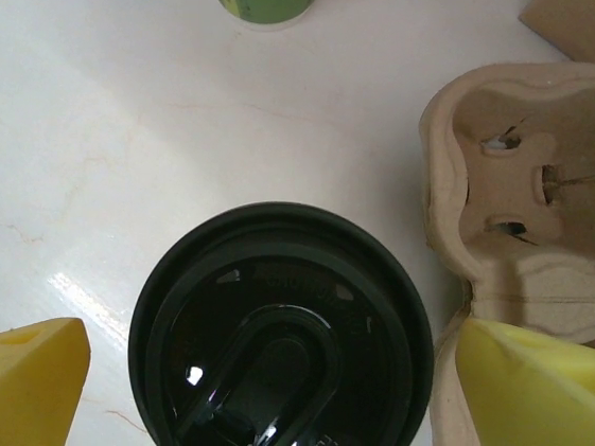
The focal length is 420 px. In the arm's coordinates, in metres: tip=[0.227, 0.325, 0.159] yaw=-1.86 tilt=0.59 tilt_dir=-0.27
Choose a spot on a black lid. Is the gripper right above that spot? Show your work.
Black lid: pixel (280, 331)
Spot straight below the gripper: (273, 325)
Offset right in the image: about 0.002 m
Offset up in the image: about -0.002 m
Image right, in the arm's axes = (cos(yaw), sin(yaw)) = (cos(-1.86), sin(-1.86)) = (-0.285, -0.958)
Image up, in the arm's axes = (-sin(yaw), cos(yaw)) = (0.958, -0.285)
Move = offset right * image right + offset up * image up = 0.002 * (-0.285, -0.958) + (-0.002) * (0.958, -0.285) = (-0.002, -0.001) m
Target = tip + move = (0.227, 0.325) + (-0.002, -0.001) = (0.225, 0.324) m
Length of the move = sqrt((-0.002)^2 + (-0.001)^2) = 0.002 m
Lined up (within 0.02 m)? 0.002 < 0.02, so yes
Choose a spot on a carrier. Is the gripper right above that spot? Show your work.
Carrier: pixel (524, 181)
Spot straight below the gripper: (273, 325)
Offset right in the image: about 0.136 m
Offset up in the image: about 0.056 m
Image right, in the arm's axes = (cos(yaw), sin(yaw)) = (cos(-1.86), sin(-1.86)) = (-0.285, -0.958)
Image up, in the arm's axes = (-sin(yaw), cos(yaw)) = (0.958, -0.285)
Move = offset right * image right + offset up * image up = 0.136 * (-0.285, -0.958) + 0.056 * (0.958, -0.285) = (0.015, -0.146) m
Target = tip + move = (0.227, 0.325) + (0.015, -0.146) = (0.242, 0.179) m
Length of the move = sqrt(0.015^2 + (-0.146)^2) = 0.147 m
Lined up (within 0.02 m)? 0.147 >= 0.02, so no
